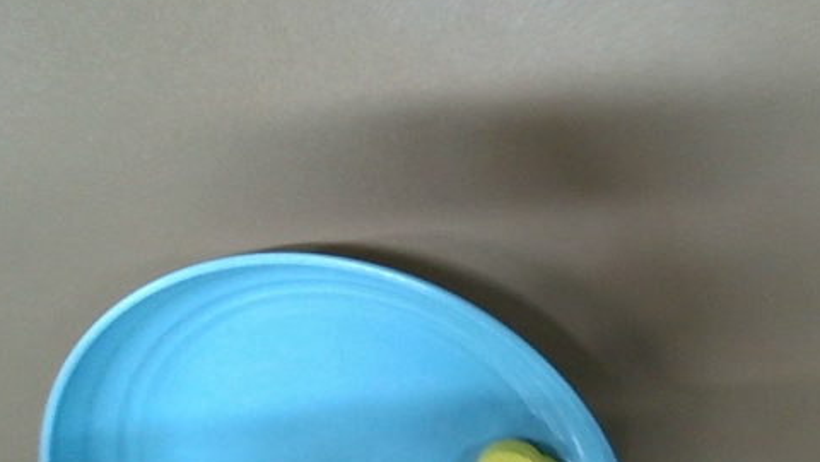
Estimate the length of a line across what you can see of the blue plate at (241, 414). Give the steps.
True size ≈ 18.2 cm
Edge pixels: (41, 451), (605, 440)
Size in the image = √((605 - 41)² + (451 - 440)²) = 564 px
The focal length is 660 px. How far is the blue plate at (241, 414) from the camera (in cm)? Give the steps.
Depth = focal length · true size / size in the image = 660 · 18.2 / 564 = 21.3 cm
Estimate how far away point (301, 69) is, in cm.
18.7
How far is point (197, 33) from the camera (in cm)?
18.7
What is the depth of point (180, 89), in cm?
19.3
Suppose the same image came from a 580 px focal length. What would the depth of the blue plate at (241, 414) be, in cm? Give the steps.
Depth = focal length · true size / size in the image = 580 · 18.2 / 564 = 18.7 cm
